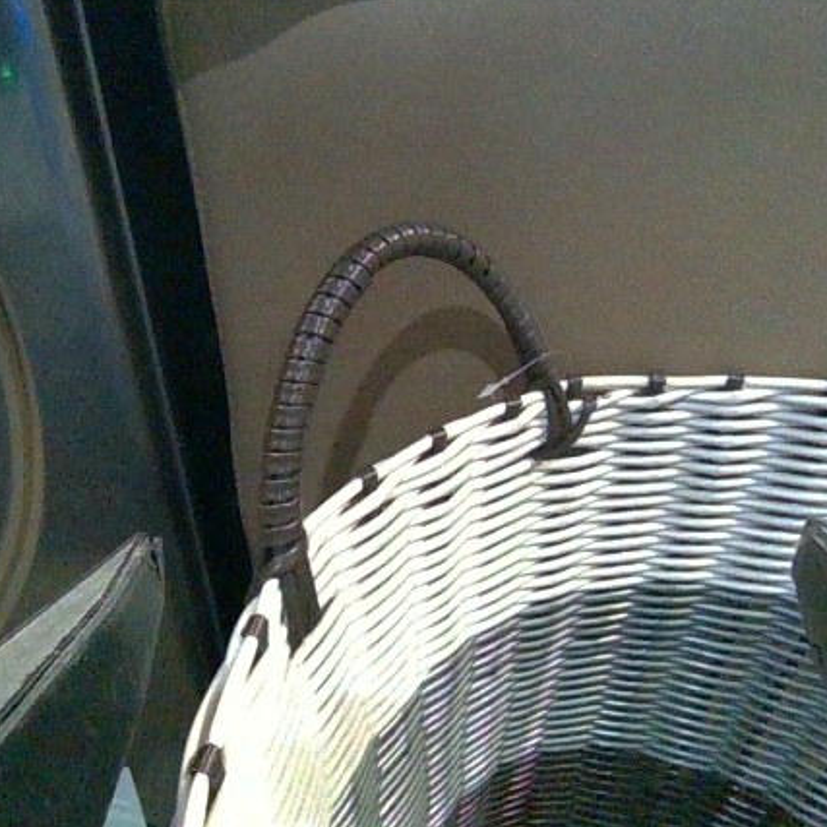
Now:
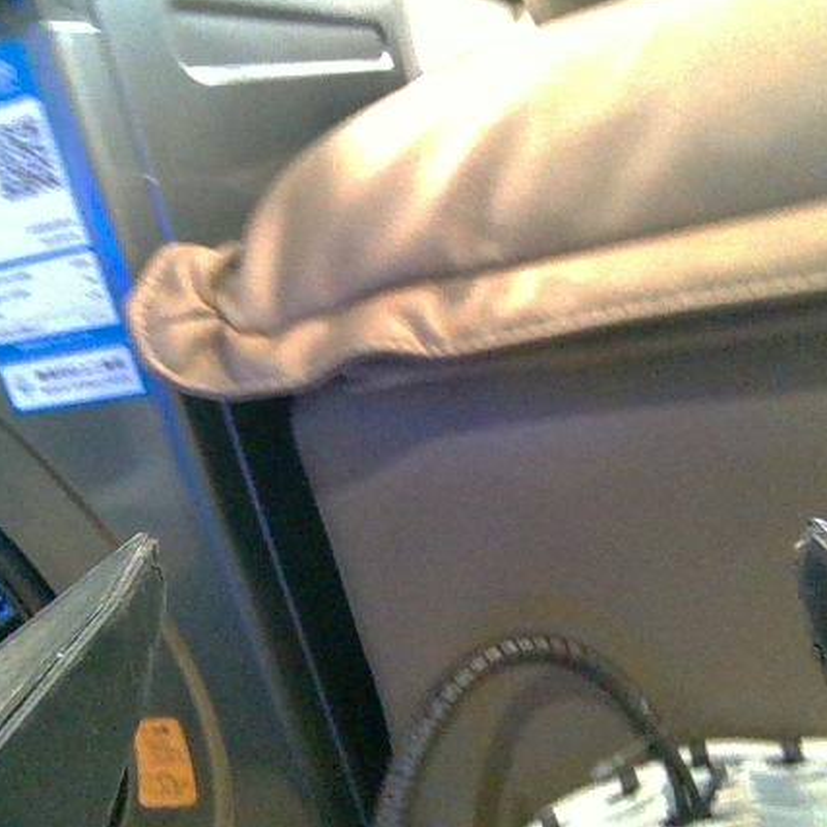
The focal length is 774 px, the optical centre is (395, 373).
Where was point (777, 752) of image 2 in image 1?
[643, 381]
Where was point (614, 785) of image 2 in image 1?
[499, 406]
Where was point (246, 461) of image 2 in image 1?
[87, 25]
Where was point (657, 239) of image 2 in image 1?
out of view
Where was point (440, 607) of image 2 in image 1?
[315, 234]
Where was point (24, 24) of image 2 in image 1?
out of view
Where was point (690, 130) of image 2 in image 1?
out of view
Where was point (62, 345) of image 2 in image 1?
out of view
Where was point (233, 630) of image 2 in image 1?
[58, 249]
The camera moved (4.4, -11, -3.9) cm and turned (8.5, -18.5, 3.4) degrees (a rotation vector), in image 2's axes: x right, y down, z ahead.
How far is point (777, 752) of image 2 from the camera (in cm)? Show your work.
In image 1: (643, 381)
Lens distortion: small
With the camera's turn undone = (643, 381) rotated by (-8.5, 18.5, -3.4) degrees = (973, 484)
Disparity in y = 484 - 752 = -268 px
Pixels from centre = 484 - 373 = 111 px
Depth = (focal length * move down - pixels from centre * move ahead) / disparity = (774 * (-11) - 111 * (-3.9)) / (-268) = (-8514 - (-432.9)) / (-268) = -8081.1 / (-268) = 30.2 cm
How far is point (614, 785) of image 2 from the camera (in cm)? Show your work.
In image 1: (499, 406)
Lens distortion: small
With the camera's turn undone = (499, 406) rotated by (-8.5, 18.5, -3.4) degrees = (786, 518)
Disparity in y = 518 - 785 = -267 px
Pixels from centre = 518 - 373 = 145 px
Depth = (focal length * move down - pixels from centre * move ahead) / disparity = (774 * (-11) - 145 * (-3.9)) / (-267) = (-8514 - (-565.5)) / (-267) = -7948.5 / (-267) = 29.8 cm
